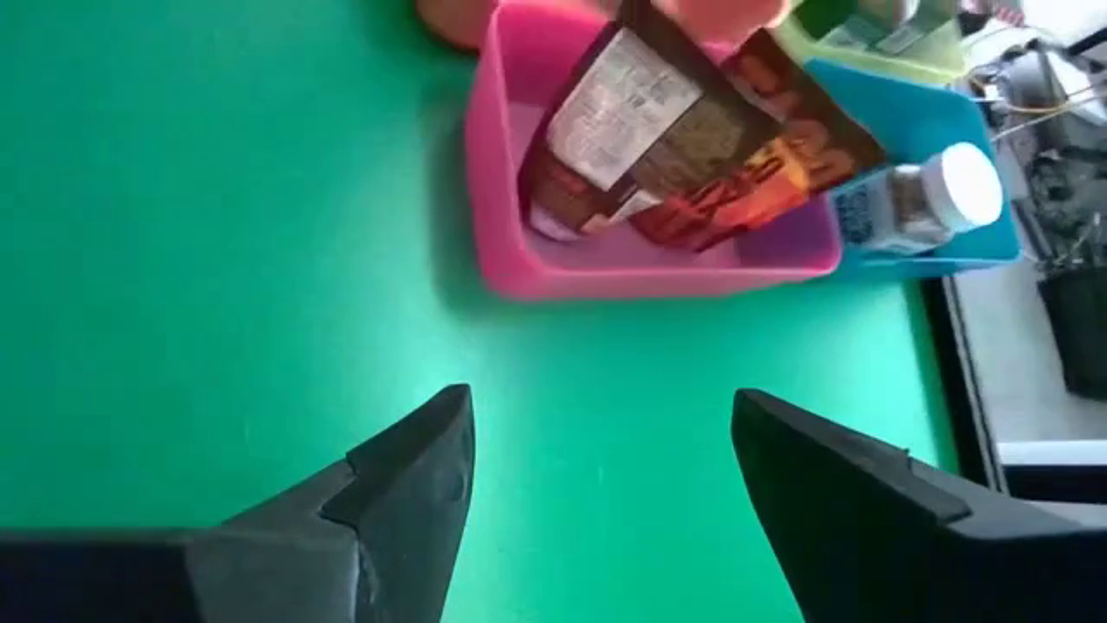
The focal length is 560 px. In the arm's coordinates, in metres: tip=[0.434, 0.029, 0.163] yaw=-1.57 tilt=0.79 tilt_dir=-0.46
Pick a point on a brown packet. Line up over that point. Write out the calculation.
Brown packet: at (651, 127)
Spot straight below the gripper: (436, 464)
Gap right in the picture ≈ 0.058 m
Gap up in the picture ≈ 0.132 m
Picture right, in the arm's axes = (cos(yaw), sin(yaw)) = (cos(-1.57), sin(-1.57)) = (0.001, -1.000)
Picture up, in the arm's axes = (-sin(yaw), cos(yaw)) = (1.000, 0.001)
Move = gap right × picture right + gap up × picture up = 0.058 × (0.001, -1.000) + 0.132 × (1.000, 0.001) = (0.132, -0.058) m
New position = tip + move = (0.434, 0.029) + (0.132, -0.058) = (0.566, -0.029) m
Length of the move = √(0.132² + (-0.058)²) = 0.144 m
Lined up to begin with (within 0.02 m)? 0.144 ≥ 0.02, so no
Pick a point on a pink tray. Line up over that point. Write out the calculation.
Pink tray: at (524, 42)
Spot straight below the gripper: (436, 464)
Gap right in the picture ≈ 0.013 m
Gap up in the picture ≈ 0.186 m
Picture right, in the arm's axes = (cos(yaw), sin(yaw)) = (cos(-1.57), sin(-1.57)) = (0.001, -1.000)
Picture up, in the arm's axes = (-sin(yaw), cos(yaw)) = (1.000, 0.001)
Move = gap right × picture right + gap up × picture up = 0.013 × (0.001, -1.000) + 0.186 × (1.000, 0.001) = (0.186, -0.013) m
New position = tip + move = (0.434, 0.029) + (0.186, -0.013) = (0.620, 0.016) m
Length of the move = √(0.186² + (-0.013)²) = 0.186 m
Lined up to begin with (within 0.02 m)? 0.186 ≥ 0.02, so no
